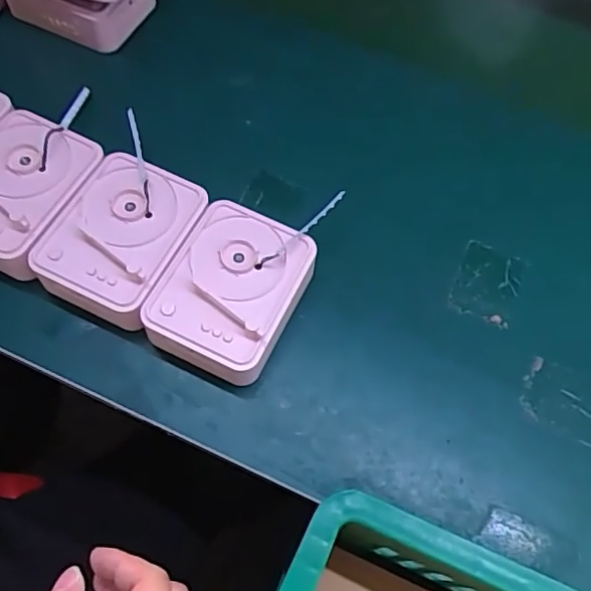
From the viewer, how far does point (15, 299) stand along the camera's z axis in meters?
0.453

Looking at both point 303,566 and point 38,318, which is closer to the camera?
point 303,566

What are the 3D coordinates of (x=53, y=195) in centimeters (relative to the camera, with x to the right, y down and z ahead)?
(-19.3, -8.0, 45.0)

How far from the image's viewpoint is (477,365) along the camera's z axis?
46.1 cm

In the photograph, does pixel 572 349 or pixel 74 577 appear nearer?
pixel 74 577

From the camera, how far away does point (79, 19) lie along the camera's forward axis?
21.00 inches

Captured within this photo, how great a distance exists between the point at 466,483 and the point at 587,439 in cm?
10.3

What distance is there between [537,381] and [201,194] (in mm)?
311

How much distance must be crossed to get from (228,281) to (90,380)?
12.9cm

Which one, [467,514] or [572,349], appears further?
[572,349]

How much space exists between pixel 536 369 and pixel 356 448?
0.162 metres

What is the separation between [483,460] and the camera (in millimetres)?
429

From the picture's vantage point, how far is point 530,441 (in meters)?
0.433

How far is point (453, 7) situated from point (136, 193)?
1.562 feet

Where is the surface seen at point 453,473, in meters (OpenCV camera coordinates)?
(0.119, 0.134, 0.425)

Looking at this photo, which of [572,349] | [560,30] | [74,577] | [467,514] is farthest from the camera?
[560,30]

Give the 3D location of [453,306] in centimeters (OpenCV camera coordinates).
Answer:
(13.4, 0.9, 47.8)

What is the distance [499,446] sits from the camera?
43.3 centimetres

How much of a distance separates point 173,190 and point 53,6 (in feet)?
0.781

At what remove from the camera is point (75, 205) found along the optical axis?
0.445 meters

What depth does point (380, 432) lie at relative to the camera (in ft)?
1.432

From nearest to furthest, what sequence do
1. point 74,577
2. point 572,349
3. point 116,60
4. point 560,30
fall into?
point 74,577 → point 572,349 → point 116,60 → point 560,30

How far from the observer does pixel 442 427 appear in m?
0.443
